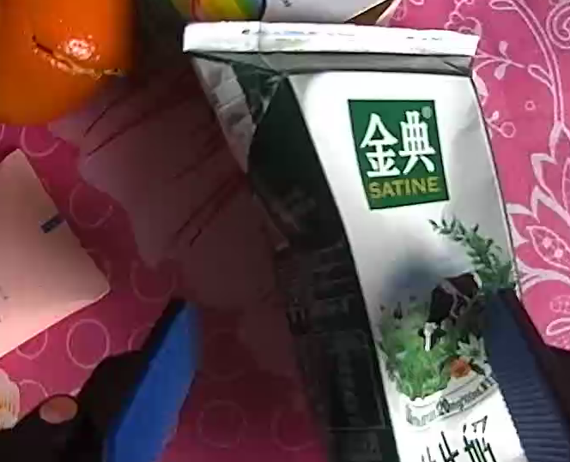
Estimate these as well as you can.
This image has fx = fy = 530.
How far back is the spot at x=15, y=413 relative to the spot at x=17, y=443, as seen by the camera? 0.072 metres
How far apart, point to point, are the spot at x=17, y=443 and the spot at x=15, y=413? 0.086 metres
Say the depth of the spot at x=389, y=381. 0.103 metres
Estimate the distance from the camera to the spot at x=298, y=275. 0.113 metres
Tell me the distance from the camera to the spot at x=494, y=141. 0.157 metres
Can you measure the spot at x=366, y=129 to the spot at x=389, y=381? 0.054 metres
